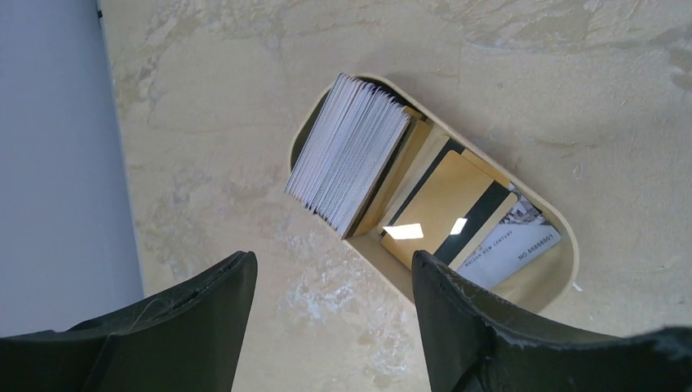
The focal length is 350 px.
Prompt: Sideways adjustment for the pale card @ (514, 245)?
[A] right 11.4 cm [B] left 11.4 cm
Response: [A]

Prompt: How far forward, along the gripper's axis, is the gold-brown card @ (441, 209) from the tips of the jaws?
[A] 7.8 cm [B] 11.2 cm
Response: [A]

Prompt: What's the camera depth reading for the pale card @ (514, 245)?
[A] 102.7 cm [B] 218.1 cm [C] 48.4 cm [D] 22.8 cm
Response: [D]

Prompt: The gold-brown card @ (441, 209) sits on which side of the fingers, left or right?
[A] left [B] right
Response: [B]

